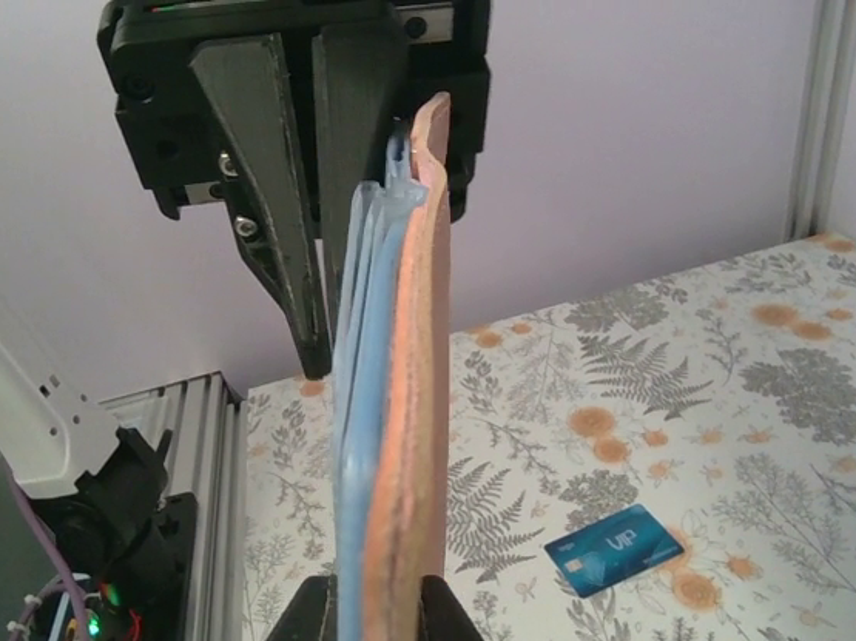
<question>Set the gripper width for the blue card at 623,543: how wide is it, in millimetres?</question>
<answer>about 48 mm</answer>
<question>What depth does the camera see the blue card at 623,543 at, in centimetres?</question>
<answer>about 48.9 cm</answer>
